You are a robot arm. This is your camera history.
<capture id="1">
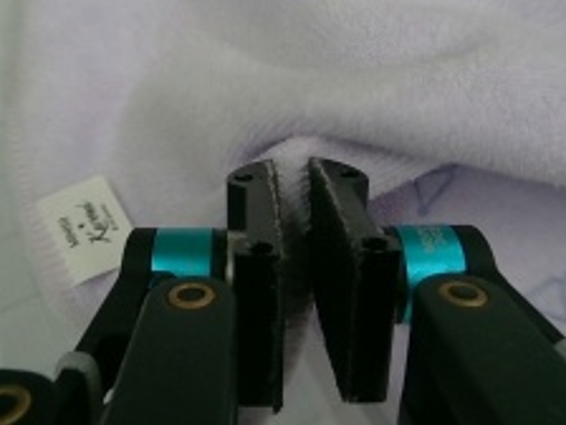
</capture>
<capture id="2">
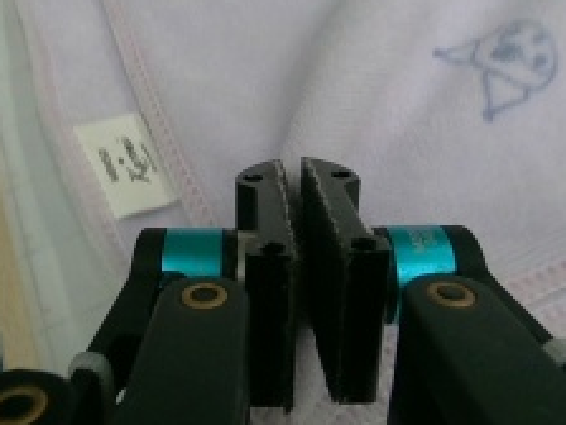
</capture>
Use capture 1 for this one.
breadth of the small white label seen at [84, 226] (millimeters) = 17
